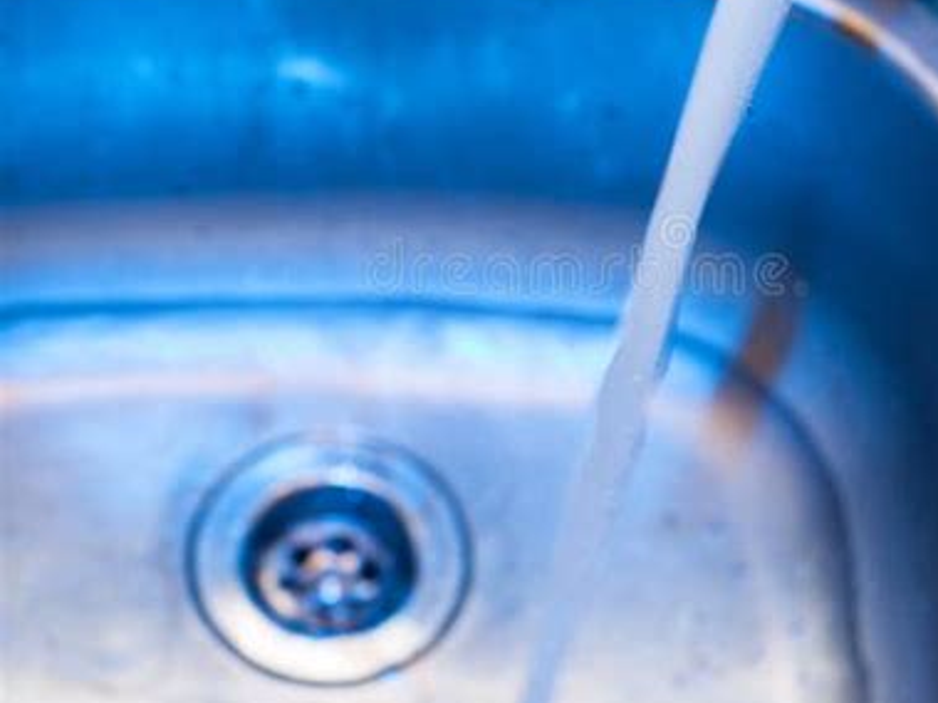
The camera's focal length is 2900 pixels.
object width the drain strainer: 7.7cm
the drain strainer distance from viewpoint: 80.8cm
